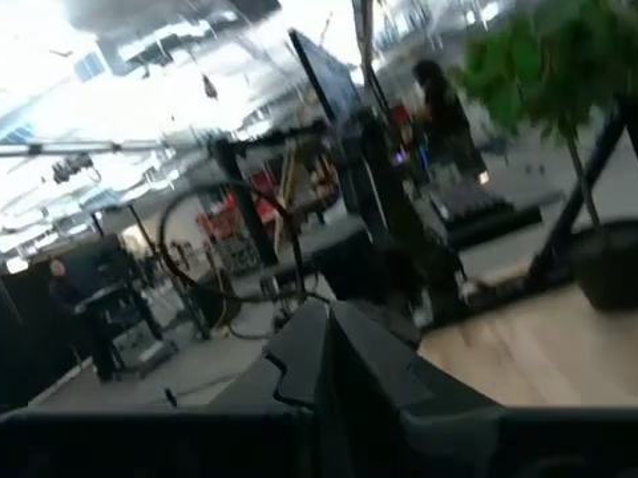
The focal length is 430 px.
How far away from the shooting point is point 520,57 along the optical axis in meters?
0.522

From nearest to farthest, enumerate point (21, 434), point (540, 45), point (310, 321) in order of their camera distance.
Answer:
point (21, 434), point (310, 321), point (540, 45)

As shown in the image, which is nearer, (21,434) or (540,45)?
(21,434)

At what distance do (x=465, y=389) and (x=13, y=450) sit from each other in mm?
56

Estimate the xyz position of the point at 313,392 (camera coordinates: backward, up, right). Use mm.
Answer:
(-62, -22, -1)

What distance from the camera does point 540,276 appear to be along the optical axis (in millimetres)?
653

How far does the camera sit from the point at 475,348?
0.563 metres

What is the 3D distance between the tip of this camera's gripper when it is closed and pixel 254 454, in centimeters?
7.5

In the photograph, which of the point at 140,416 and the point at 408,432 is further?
the point at 408,432

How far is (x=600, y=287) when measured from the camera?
21.06 inches

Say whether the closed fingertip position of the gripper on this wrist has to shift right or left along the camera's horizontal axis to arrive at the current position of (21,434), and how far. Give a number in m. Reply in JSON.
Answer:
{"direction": "left", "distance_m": 0.026}

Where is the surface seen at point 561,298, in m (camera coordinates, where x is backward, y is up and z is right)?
(-0.582, -0.077, 0.315)

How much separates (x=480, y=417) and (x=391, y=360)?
3.4 cm

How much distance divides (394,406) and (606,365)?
48.7 centimetres

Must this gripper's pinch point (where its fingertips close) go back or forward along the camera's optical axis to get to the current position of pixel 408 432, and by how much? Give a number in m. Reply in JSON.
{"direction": "back", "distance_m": 0.055}

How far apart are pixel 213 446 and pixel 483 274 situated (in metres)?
0.759

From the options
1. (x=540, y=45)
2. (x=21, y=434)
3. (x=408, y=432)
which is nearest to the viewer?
(x=21, y=434)

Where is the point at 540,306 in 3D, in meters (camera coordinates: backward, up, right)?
(-0.587, -0.089, 0.290)

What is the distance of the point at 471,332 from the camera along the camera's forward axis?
597 mm

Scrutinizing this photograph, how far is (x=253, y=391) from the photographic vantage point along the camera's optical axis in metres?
0.061

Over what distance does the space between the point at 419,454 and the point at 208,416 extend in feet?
0.096

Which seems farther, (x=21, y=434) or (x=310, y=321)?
(x=310, y=321)

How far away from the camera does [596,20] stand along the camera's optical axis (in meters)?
0.502

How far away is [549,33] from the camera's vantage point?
19.92 inches

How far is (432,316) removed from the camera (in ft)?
2.237

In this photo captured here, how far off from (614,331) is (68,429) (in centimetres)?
57.3

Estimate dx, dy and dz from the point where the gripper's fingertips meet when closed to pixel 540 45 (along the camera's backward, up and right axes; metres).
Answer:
(-0.402, 0.242, 0.251)
